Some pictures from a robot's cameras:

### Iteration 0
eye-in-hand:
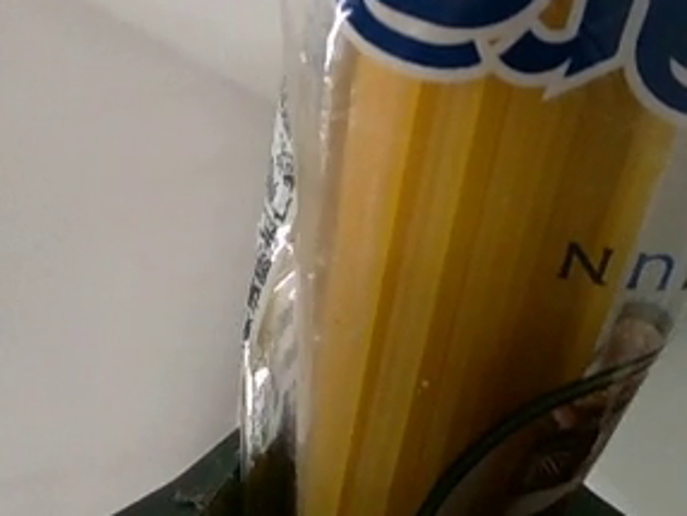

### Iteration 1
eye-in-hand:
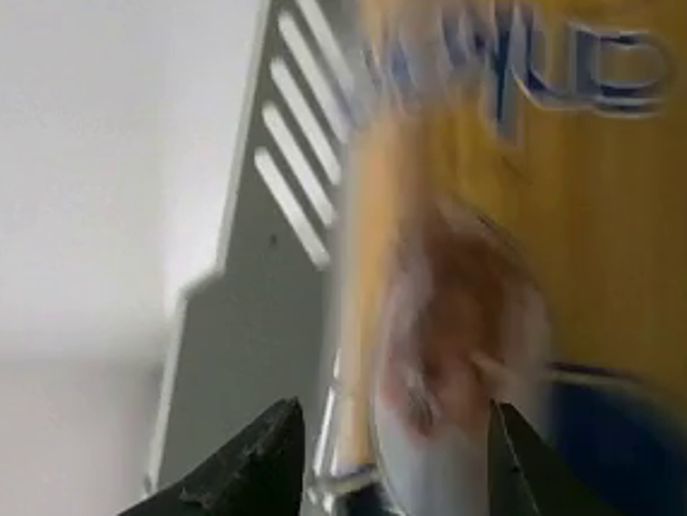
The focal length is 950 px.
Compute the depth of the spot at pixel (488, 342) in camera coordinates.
Roughly 6.8 inches.
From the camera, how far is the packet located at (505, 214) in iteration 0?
Roughly 2.6 inches.
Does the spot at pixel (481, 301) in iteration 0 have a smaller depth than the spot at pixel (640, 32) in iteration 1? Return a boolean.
True
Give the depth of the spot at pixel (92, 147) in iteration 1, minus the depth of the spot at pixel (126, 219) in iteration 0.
-11.3 inches.
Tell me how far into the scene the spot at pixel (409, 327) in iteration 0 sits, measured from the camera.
Roughly 2.8 inches.
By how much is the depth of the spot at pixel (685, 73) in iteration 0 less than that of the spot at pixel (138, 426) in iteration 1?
39.5 inches.
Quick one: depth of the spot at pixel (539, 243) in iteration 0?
Roughly 2.6 inches.
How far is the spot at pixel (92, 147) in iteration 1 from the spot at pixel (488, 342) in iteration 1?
Roughly 21.9 inches.
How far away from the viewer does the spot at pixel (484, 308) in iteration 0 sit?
Roughly 2.8 inches.
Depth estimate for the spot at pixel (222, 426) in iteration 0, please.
Roughly 40.2 inches.
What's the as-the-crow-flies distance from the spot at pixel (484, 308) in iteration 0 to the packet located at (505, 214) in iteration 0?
Roughly 0.3 inches.
